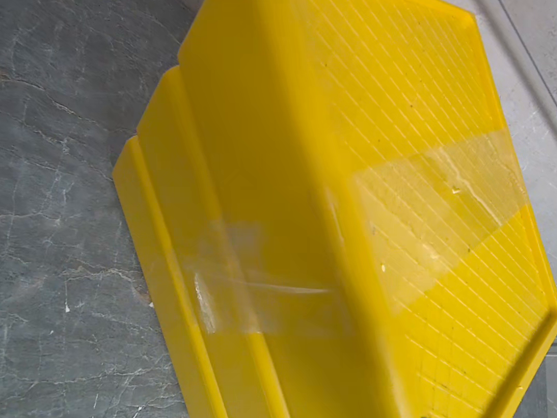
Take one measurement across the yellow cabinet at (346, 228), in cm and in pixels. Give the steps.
True size ≈ 27.3 cm
Endpoints: (141, 119), (554, 340)
Size in pixels = √((554 − 141)² + (340 − 119)²) = 468 px
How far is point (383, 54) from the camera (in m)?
0.15
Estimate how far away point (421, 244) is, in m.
0.15
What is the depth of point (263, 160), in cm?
13.9
